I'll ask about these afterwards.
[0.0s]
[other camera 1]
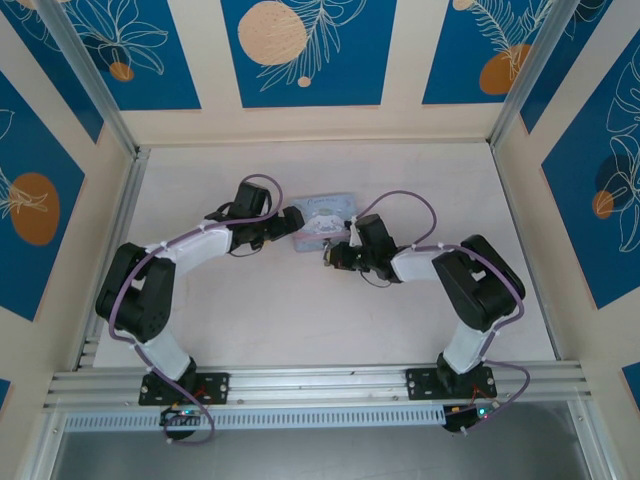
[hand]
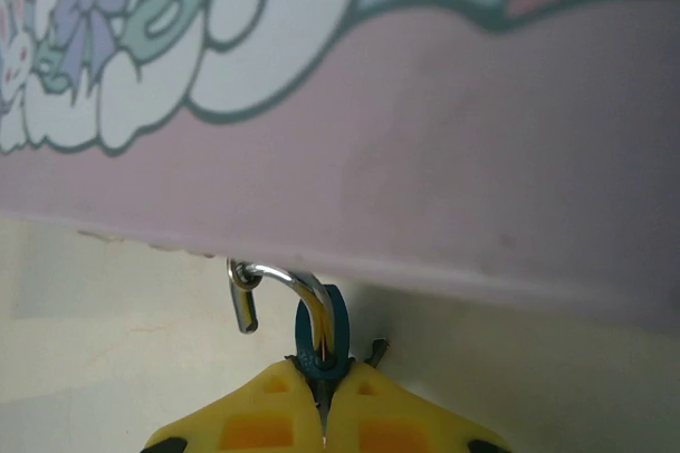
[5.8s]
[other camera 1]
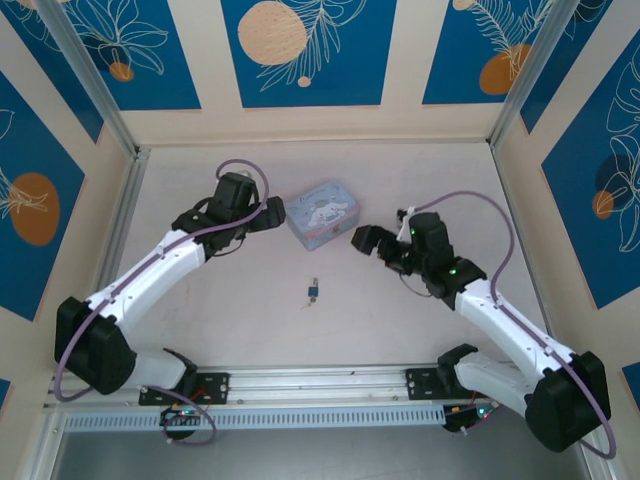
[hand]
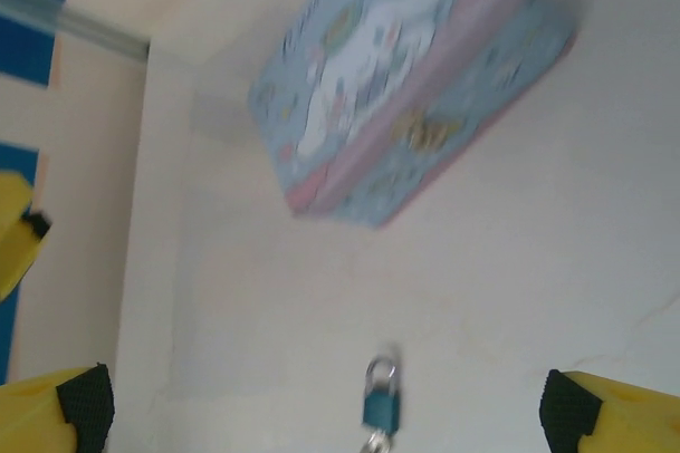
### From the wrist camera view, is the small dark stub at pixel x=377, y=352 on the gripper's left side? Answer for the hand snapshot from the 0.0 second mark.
No

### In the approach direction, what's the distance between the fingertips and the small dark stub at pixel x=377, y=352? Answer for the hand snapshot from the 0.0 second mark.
13 millimetres

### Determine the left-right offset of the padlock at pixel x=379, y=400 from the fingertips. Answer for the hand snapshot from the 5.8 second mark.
Right: 35 millimetres

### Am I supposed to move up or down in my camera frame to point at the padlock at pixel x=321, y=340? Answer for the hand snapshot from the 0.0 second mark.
Up

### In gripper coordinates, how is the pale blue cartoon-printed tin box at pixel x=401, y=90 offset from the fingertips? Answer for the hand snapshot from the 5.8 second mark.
Right: 37 millimetres / up: 38 millimetres / forward: 158 millimetres

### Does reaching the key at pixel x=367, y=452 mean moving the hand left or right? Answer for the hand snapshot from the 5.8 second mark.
Right

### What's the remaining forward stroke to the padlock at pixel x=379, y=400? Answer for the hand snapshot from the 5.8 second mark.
137 millimetres

